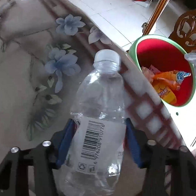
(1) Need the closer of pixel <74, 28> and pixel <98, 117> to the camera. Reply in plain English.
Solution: Pixel <98, 117> is the nearer one.
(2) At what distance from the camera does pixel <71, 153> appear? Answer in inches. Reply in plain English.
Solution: Roughly 3.9 in from the viewpoint.
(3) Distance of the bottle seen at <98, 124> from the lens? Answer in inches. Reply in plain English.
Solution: About 4.3 in.
